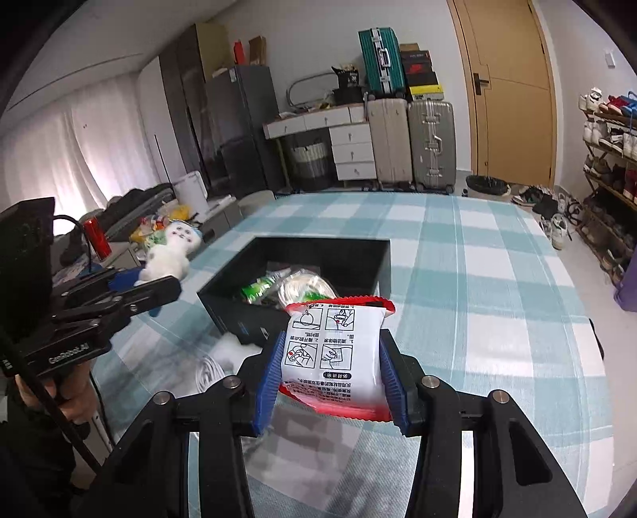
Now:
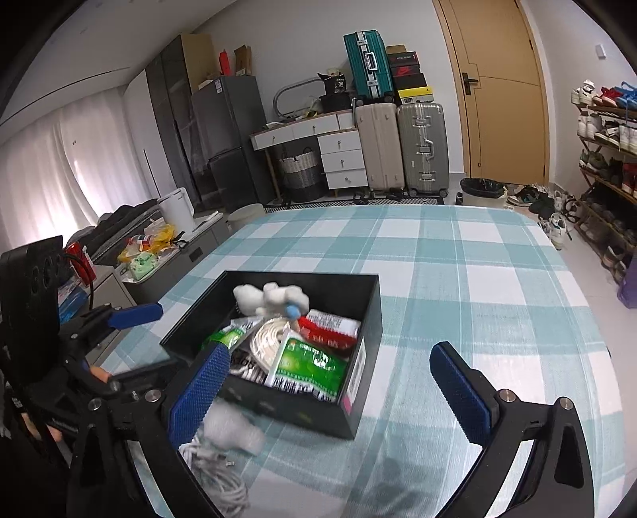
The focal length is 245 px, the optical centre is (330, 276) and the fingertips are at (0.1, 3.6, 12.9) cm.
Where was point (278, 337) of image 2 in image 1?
[304, 288]
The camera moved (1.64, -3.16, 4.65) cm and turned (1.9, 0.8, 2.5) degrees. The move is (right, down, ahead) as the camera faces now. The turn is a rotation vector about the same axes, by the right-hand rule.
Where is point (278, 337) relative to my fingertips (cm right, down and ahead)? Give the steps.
In image 1: (304, 288)
Lens distortion: small
Corrected for the turn = (304, 288) rotated by (-1.9, -0.8, -2.5) degrees = (301, 297)
Shift in y = 297 - 337 = -40 px
Pixels from centre = 297 - 276 = 21 px
Depth = (focal length · move down - pixels from centre · move ahead) / shift = (245 · (-3.16) - 21 · 4.65) / (-40) = (-774.2 - 97.65) / (-40) = -871.85 / (-40) = 21.8 cm
Right of the camera ≈ -4.8 cm
Down from the camera ≈ 5.6 cm
From the fingertips = (right, down, depth) - fingertips = (-4.8, 5.6, 21.8) - (0.1, 3.6, 12.9) = (-4.9, 2.0, 8.9) cm
Between the fingers? no
